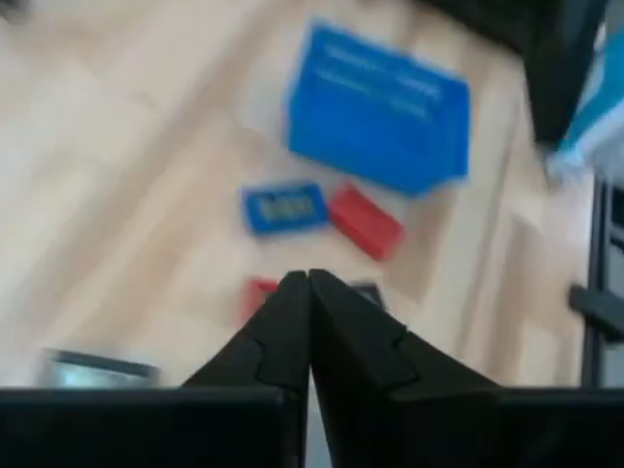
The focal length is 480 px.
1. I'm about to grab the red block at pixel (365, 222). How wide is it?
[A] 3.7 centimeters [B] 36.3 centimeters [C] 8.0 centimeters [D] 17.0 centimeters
[A] 3.7 centimeters
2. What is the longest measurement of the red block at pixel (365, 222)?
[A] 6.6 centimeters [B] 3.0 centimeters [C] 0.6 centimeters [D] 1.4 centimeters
[A] 6.6 centimeters
